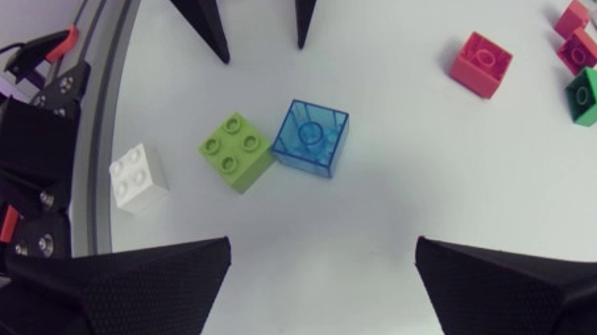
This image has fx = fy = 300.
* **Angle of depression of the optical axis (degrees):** 69
